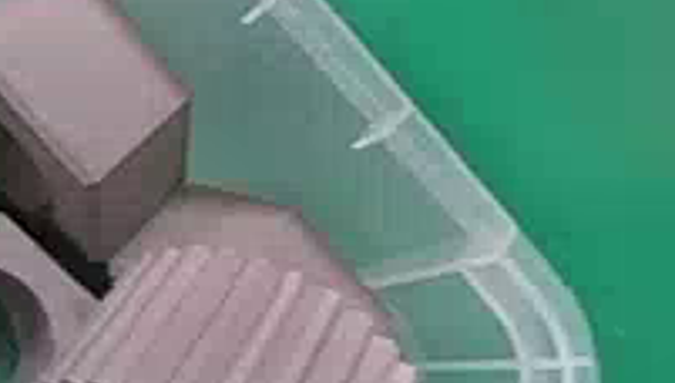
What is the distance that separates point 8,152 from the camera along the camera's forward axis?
0.731ft

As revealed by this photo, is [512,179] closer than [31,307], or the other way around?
[31,307]

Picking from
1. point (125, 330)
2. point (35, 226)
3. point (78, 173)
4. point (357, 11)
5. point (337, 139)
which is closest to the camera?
point (125, 330)

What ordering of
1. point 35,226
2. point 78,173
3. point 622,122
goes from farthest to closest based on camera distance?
point 622,122 > point 35,226 > point 78,173

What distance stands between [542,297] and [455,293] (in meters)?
0.026

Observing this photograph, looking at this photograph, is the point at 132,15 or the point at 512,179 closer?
the point at 132,15

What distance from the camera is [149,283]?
0.626 feet

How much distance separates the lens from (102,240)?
8.96 inches

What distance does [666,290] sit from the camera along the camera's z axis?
50.2 cm

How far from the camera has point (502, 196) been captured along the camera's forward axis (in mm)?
443

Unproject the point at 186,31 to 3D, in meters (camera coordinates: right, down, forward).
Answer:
(-0.047, -0.050, 0.221)

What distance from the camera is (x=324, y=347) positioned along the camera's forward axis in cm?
18.1

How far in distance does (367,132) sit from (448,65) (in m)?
0.249

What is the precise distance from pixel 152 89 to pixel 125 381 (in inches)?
3.68

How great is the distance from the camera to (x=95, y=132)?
0.665 feet

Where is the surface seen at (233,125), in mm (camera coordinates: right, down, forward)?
(-35, -22, 240)

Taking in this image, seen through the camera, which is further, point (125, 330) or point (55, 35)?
point (55, 35)

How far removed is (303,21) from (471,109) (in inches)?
10.38

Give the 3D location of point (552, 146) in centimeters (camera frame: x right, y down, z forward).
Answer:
(13.0, -2.9, 47.9)

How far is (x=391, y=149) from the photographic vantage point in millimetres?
212

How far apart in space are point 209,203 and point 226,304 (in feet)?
0.265

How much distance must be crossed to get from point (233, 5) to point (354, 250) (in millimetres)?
95

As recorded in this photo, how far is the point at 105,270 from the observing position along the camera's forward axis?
0.243 meters
